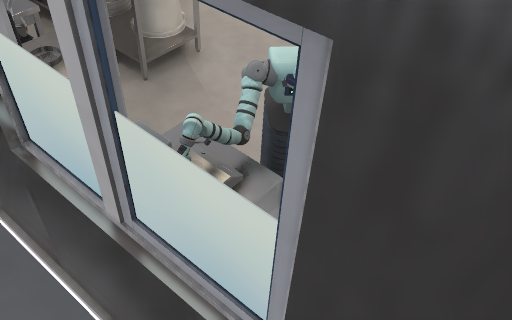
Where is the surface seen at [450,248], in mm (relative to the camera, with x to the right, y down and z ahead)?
(286, 130, 695)

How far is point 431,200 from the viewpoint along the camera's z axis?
0.671 meters

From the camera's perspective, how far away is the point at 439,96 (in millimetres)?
577

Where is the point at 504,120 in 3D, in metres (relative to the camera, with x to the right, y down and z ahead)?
(0.283, -0.045, 0.539)

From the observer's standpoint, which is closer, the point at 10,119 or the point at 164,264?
the point at 164,264

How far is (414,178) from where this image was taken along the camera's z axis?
670mm

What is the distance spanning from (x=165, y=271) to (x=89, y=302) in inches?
46.50

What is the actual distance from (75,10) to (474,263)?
1.064 meters

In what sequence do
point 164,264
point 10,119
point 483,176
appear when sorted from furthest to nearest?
point 10,119 > point 164,264 > point 483,176

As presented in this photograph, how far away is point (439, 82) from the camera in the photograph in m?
0.567

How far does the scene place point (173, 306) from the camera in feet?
5.693

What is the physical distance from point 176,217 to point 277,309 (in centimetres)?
42.7

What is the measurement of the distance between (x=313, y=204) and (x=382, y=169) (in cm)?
18.9

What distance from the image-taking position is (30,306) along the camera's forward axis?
103.25 inches

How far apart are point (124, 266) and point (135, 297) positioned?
216 mm

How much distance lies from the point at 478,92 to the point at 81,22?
1002 mm

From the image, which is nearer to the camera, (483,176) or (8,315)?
(483,176)

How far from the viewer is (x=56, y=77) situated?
1.540 meters

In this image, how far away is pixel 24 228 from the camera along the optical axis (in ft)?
9.516

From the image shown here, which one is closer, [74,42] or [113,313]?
[74,42]

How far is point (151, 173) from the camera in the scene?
1.446 m

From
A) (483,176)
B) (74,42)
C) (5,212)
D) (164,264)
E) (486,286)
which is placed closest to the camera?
(483,176)

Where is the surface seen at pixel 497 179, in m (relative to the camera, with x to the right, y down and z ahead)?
(0.299, 0.024, 0.584)
